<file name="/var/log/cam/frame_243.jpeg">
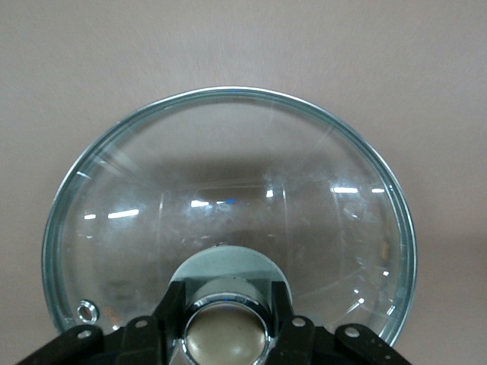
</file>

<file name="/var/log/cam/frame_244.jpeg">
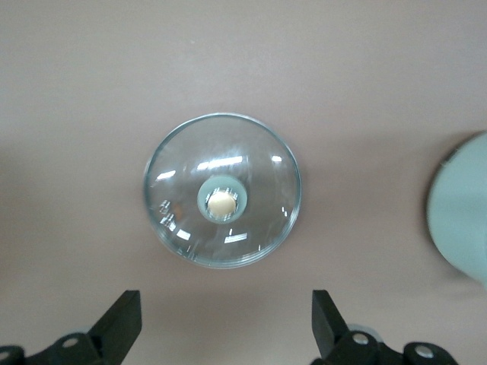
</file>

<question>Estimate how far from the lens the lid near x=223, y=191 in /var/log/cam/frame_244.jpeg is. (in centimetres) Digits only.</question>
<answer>43.4</answer>
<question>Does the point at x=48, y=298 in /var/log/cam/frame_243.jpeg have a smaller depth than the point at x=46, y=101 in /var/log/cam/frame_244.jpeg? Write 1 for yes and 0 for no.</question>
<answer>1</answer>
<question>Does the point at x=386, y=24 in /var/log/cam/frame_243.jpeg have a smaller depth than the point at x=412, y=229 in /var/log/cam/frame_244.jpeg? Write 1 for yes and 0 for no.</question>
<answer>1</answer>
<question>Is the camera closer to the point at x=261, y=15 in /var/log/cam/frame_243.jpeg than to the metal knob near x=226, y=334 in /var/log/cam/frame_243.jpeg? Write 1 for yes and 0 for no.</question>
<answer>0</answer>
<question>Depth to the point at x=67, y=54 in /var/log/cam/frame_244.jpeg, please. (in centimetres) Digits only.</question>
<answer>39.5</answer>
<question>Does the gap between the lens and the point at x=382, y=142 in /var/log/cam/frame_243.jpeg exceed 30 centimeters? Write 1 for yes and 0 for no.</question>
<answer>0</answer>
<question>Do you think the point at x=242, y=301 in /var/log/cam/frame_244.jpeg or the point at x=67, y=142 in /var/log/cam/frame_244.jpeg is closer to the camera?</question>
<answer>point at x=67, y=142 in /var/log/cam/frame_244.jpeg</answer>
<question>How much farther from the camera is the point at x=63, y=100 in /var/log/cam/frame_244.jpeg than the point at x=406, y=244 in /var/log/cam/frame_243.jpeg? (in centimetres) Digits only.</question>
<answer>21.5</answer>
